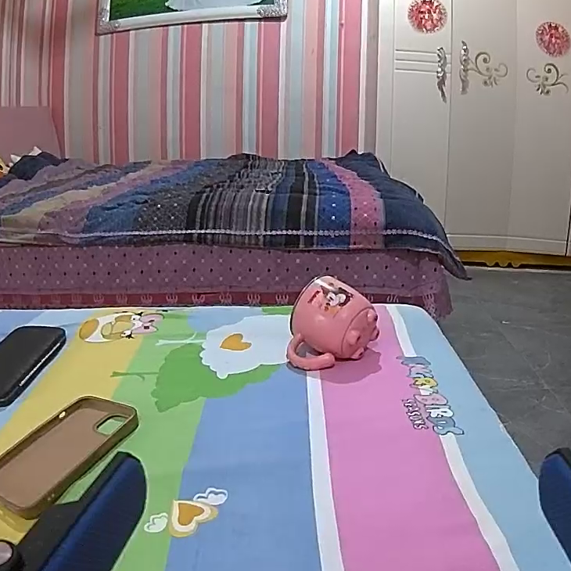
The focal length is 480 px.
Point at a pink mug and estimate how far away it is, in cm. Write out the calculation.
Position in the image: (335, 327)
Edges: (310, 372), (352, 288)
Span in the image = sqrt((352 - 310)^2 + (372 - 288)^2) = 94 px
Physical span ≈ 9.6 cm
Depth = focal length * physical span / span in the image = 480 * 9.6 / 94 = 49.0 cm
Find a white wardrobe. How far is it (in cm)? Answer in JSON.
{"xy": [495, 80], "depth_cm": 234.2}
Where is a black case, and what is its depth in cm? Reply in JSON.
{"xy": [12, 364], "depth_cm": 43.3}
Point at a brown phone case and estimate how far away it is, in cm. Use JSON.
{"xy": [57, 456], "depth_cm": 32.8}
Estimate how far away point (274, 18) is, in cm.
269.6
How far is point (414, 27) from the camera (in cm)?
223.3
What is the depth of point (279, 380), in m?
0.467
